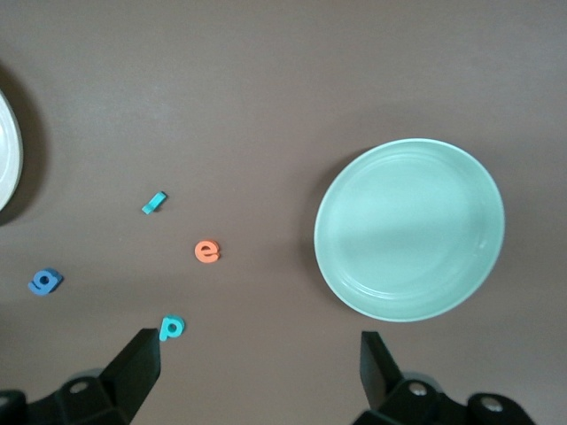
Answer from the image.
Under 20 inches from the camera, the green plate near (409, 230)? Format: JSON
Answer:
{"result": true}
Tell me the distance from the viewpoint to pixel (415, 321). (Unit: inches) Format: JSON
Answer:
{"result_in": 16.0}
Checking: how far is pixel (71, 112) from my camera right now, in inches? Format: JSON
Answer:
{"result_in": 13.9}
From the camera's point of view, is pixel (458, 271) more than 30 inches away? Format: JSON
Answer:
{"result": false}
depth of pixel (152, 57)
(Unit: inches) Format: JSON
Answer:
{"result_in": 13.4}
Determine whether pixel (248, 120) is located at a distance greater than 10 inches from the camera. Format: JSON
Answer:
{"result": true}
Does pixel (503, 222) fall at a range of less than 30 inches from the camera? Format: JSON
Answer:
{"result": true}
